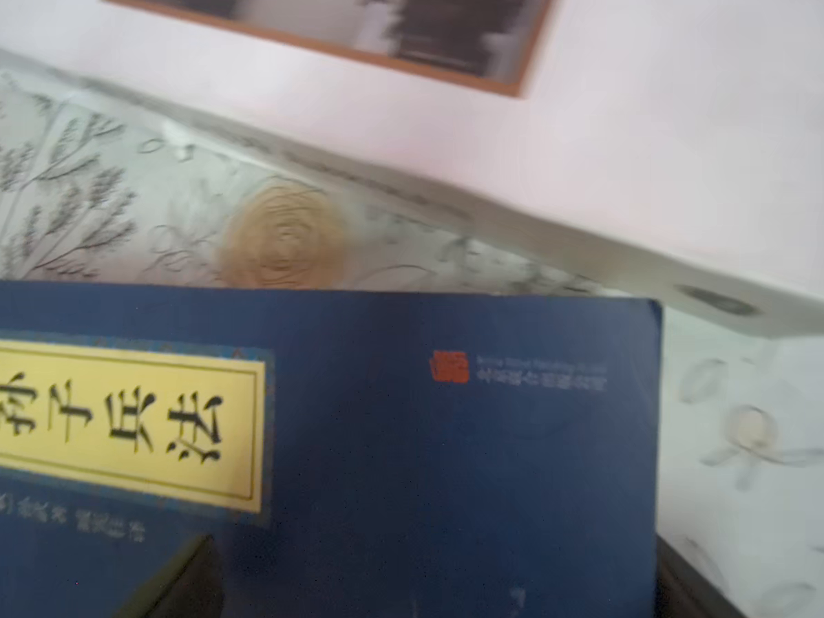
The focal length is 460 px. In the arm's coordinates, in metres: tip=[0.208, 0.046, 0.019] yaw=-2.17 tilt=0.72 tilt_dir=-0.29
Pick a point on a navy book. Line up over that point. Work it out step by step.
Navy book: at (405, 449)
Spot straight below the gripper: (418, 562)
Offset right in the picture ≈ 0.000 m
Offset up in the picture ≈ 0.022 m
Picture right, in the arm's axes = (cos(yaw), sin(yaw)) = (cos(-2.17), sin(-2.17)) = (-0.564, -0.826)
Picture up, in the arm's axes = (-sin(yaw), cos(yaw)) = (0.826, -0.564)
Move = offset right · picture right + offset up · picture up = 0.000 · (-0.564, -0.826) + 0.022 · (0.826, -0.564) = (0.018, -0.012) m
New position = tip + move = (0.208, 0.046) + (0.018, -0.012) = (0.226, 0.034) m
Length of the move = √(0.018² + (-0.012)²) = 0.022 m
Lined up already (within 0.02 m)? 0.022 ≥ 0.02, so no
